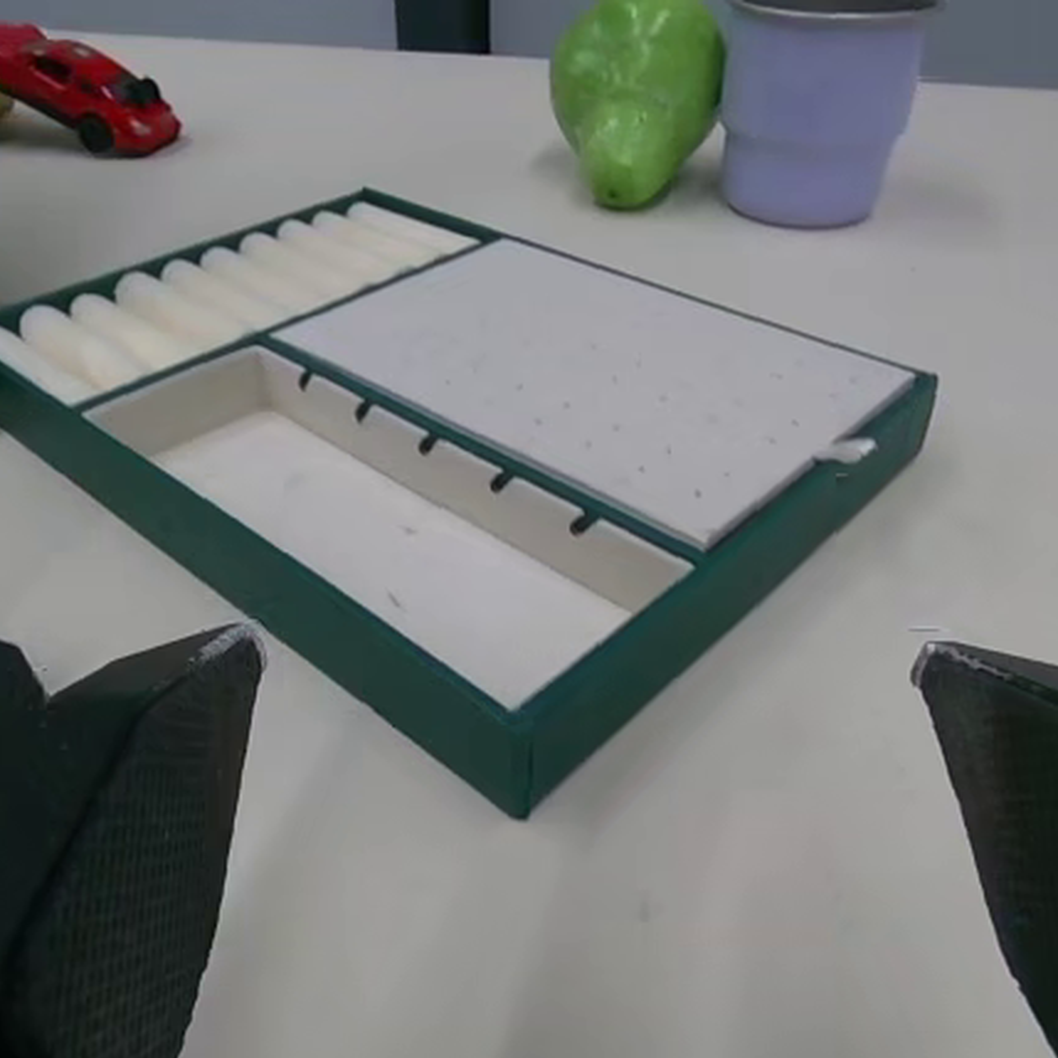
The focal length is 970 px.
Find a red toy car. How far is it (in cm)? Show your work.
Pixel: (77, 90)
Endpoints: (53, 117), (93, 49)
Span in the image = √((93 − 53)² + (117 − 49)²) = 79 px
Real span ≈ 3.7 cm
Distance from the camera = focal length × real span / span in the image = 970 × 3.7 / 79 = 45.4 cm
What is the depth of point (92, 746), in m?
0.068
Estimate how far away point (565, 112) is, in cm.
38.9
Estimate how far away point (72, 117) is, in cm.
43.1
